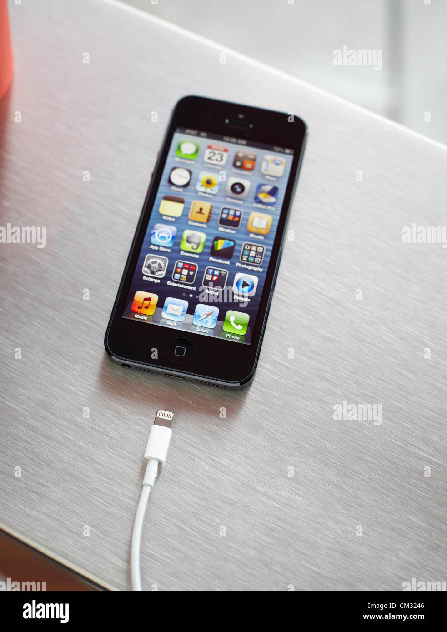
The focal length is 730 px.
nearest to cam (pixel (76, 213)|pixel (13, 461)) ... pixel (13, 461)
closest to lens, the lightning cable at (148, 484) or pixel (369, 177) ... lightning cable at (148, 484)
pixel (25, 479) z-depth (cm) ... 29.0
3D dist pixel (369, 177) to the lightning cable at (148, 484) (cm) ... 17.7
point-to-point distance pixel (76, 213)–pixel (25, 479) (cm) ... 12.3
